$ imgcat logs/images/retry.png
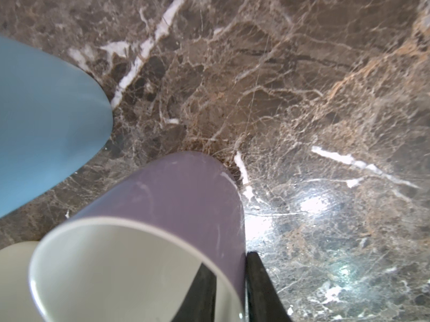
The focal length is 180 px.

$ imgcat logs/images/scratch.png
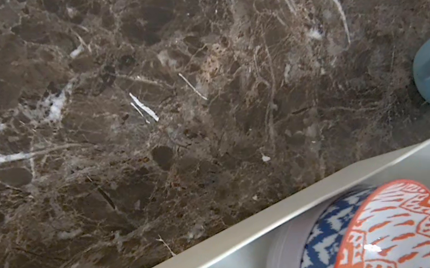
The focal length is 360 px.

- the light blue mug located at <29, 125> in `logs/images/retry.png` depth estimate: 81 mm
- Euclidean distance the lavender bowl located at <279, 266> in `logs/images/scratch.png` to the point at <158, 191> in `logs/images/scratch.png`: 93 mm
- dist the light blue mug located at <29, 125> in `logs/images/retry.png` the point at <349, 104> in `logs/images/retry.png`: 168 mm
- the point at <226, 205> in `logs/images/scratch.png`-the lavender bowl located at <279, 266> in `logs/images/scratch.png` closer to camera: the lavender bowl located at <279, 266> in `logs/images/scratch.png`
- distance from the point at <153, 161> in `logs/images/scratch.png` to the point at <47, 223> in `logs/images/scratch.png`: 81 mm
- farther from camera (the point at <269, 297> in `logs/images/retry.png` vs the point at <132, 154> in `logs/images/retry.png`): the point at <132, 154> in `logs/images/retry.png`
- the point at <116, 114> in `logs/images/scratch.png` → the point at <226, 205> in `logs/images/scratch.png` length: 101 mm
